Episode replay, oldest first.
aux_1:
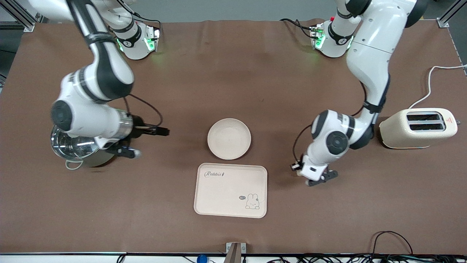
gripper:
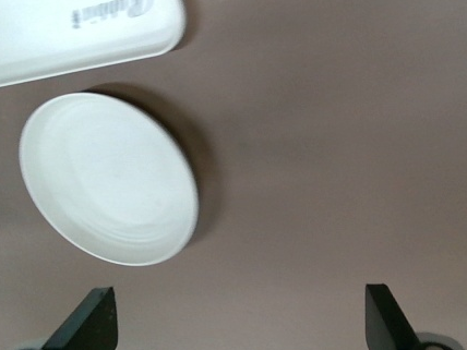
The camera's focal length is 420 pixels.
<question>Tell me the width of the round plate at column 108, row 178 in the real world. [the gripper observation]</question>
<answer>Approx. 20.0 centimetres</answer>
